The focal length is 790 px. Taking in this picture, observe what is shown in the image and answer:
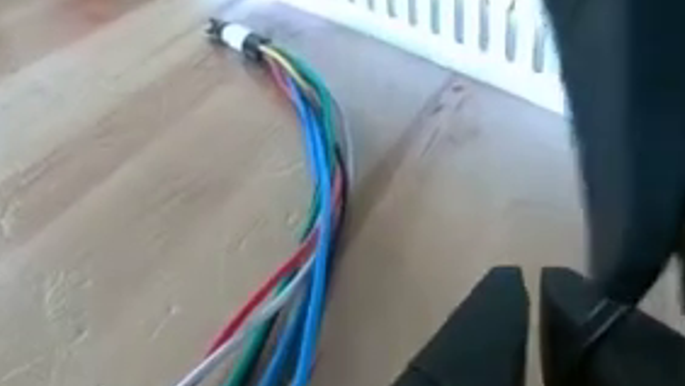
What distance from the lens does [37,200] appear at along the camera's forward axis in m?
0.260

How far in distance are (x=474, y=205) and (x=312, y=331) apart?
0.078 m

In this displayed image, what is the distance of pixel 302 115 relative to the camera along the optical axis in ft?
0.966

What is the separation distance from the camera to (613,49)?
0.268 ft

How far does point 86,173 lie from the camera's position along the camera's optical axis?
272mm

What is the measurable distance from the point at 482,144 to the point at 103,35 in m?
0.198

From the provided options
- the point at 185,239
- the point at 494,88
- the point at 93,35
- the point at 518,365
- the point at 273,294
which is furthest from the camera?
the point at 93,35

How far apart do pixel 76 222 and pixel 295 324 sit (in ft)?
0.284

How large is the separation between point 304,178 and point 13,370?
0.105 meters

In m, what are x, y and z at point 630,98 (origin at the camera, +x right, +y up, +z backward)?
(0.030, 0.010, -0.079)

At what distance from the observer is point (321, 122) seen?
0.925 ft

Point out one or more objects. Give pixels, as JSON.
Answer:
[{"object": "cables", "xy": [321, 200]}]

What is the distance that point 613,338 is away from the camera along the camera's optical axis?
79mm

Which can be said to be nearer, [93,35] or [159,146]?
[159,146]

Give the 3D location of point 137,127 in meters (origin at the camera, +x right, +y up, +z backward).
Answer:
(-0.074, 0.024, -0.299)

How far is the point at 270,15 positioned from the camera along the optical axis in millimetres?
404

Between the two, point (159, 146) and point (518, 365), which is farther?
point (159, 146)

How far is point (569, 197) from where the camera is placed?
248 mm
